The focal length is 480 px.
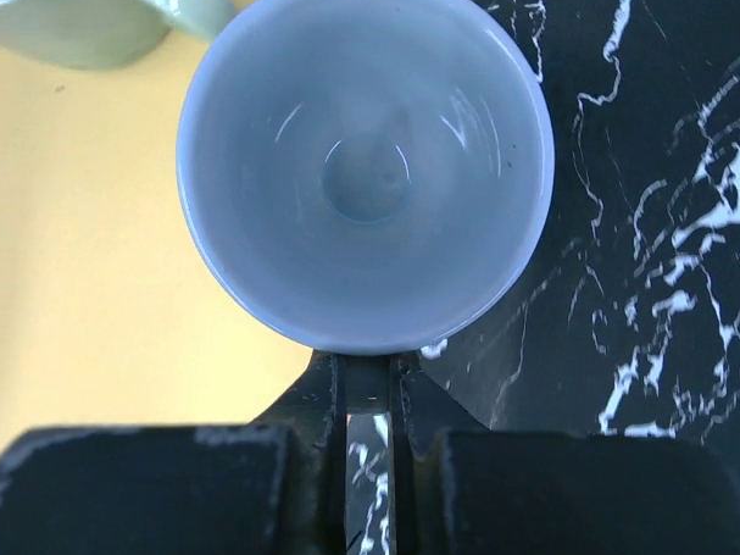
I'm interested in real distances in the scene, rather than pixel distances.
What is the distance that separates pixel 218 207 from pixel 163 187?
13.7 centimetres

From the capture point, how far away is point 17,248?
232mm

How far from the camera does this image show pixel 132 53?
19.4 cm

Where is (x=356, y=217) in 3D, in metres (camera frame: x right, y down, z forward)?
(-0.004, -0.019, 0.150)

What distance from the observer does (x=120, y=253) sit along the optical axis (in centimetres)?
23.4

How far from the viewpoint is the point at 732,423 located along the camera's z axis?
0.866 ft

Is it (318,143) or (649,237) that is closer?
(318,143)

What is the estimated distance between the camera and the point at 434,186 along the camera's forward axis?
0.459 ft

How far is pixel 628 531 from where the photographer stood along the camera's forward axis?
1.15 inches

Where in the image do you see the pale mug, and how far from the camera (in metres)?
(96, 33), 0.163 metres

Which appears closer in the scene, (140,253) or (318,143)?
(318,143)

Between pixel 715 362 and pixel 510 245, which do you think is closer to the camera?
pixel 510 245

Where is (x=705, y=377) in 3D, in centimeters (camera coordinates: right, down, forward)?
(18.5, 5.5, 25.8)

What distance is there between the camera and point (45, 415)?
249mm

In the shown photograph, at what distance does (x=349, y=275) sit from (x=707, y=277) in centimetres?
21.7

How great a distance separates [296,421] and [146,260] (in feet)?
0.604

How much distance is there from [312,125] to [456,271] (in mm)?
55

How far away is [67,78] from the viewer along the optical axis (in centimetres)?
21.7
